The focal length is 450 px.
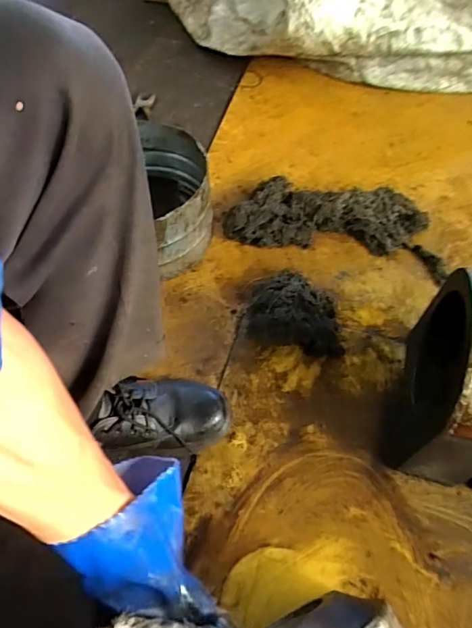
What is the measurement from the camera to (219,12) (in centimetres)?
120.7

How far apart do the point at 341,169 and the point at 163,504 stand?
0.808 meters

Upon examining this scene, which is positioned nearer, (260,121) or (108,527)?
(108,527)

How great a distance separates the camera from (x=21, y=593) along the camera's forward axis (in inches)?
23.93

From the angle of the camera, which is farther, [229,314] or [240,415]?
[229,314]

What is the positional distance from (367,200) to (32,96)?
2.273 feet

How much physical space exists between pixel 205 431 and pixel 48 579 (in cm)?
30.2

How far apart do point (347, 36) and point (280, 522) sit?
97.6 centimetres

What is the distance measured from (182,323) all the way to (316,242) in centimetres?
30.5

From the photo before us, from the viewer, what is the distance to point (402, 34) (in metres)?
0.996

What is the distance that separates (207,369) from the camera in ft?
2.337

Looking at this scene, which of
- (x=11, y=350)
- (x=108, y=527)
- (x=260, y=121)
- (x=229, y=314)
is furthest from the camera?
(x=260, y=121)

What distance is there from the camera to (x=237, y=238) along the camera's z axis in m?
0.849

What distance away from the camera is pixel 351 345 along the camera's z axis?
0.740 metres

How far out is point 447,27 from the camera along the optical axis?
38.99 inches

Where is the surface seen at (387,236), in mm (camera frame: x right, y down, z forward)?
(287, -148, 854)

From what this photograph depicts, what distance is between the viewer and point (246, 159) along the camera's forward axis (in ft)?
3.245

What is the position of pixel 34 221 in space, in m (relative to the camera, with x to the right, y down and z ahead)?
(-0.149, -0.068, 0.332)

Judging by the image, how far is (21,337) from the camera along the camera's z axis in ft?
0.956

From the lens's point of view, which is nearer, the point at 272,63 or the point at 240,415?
the point at 240,415

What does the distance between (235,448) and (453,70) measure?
1.033 meters

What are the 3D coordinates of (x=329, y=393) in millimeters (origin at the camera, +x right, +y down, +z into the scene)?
(144, 122, 689)

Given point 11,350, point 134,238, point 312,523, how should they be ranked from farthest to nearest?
point 312,523 → point 134,238 → point 11,350
